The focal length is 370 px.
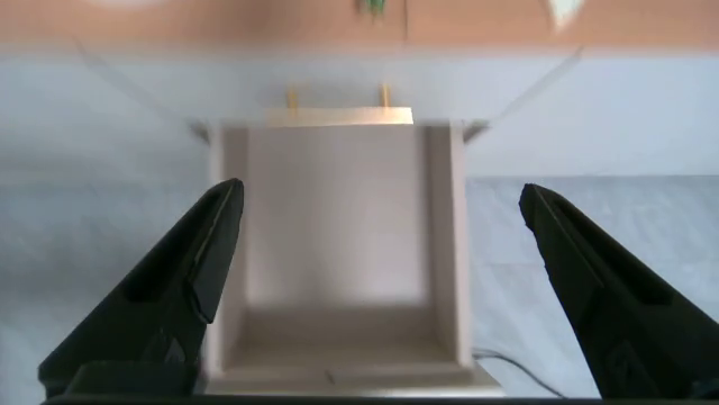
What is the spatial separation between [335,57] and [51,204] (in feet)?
3.562

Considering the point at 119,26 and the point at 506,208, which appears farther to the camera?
the point at 506,208

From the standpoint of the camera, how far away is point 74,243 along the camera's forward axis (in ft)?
3.194

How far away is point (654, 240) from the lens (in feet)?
3.366

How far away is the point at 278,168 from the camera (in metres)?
0.651

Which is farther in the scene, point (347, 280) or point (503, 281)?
point (503, 281)

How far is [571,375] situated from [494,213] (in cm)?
50.7

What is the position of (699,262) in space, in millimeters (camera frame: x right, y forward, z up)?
(970, 1037, -168)

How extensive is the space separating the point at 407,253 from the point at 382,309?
107 mm

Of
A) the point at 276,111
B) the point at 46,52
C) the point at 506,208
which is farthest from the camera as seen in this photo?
the point at 506,208

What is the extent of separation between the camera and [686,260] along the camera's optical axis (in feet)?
3.393

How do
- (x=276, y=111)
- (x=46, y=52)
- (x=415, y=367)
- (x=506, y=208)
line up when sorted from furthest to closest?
(x=506, y=208) > (x=415, y=367) > (x=276, y=111) > (x=46, y=52)

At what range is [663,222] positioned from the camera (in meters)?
1.026

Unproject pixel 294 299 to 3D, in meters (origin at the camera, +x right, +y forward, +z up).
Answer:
(-0.110, 0.636, -0.167)

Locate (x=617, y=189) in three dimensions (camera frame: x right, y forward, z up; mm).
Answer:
(720, 1013, 39)

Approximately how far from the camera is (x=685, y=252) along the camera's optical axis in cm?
103.3

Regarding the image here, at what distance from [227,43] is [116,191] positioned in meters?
0.924

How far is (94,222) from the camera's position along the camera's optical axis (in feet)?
3.198

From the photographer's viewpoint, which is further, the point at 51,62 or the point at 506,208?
the point at 506,208

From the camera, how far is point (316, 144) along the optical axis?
25.89 inches

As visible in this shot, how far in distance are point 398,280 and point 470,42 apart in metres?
0.465

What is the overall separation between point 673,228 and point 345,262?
38.98 inches

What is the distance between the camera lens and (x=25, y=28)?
24.0cm
